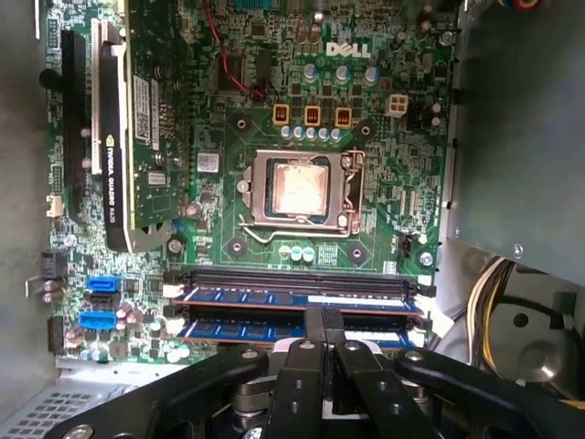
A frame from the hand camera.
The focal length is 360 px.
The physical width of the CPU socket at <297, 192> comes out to 51 mm.
